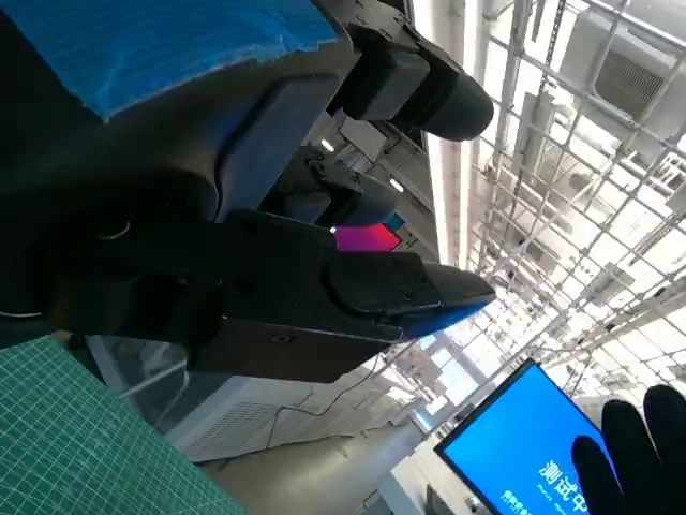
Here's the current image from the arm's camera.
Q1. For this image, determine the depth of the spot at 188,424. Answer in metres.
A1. About 1.164 m.

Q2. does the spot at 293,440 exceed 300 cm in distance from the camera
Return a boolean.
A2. False

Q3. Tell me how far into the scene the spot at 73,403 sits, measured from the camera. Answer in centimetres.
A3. About 37.1 cm.

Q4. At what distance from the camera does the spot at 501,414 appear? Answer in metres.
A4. About 0.951 m.

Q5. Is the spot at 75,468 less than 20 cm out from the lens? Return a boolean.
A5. False

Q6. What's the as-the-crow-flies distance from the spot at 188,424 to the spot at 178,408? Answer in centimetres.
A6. About 5.8 cm.

